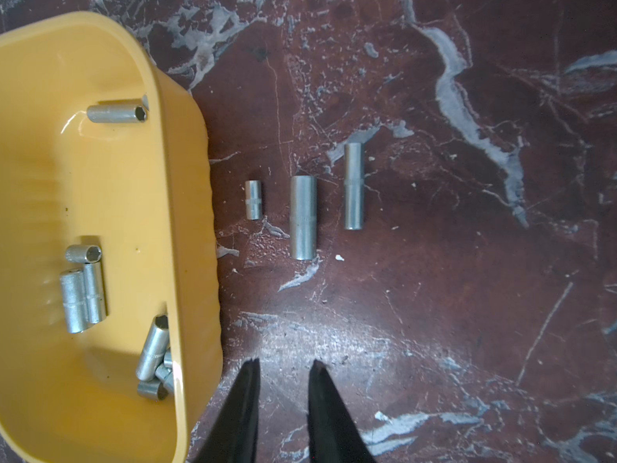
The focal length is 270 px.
If the gripper drifted off the short socket at pixel (252, 185) and ended up over the long socket at pixel (354, 149), which way did it drift, left or right? right
Starting your eye at the short socket at pixel (252, 185) in the image and moving it to the long socket at pixel (354, 149), does your gaze move right or left? right
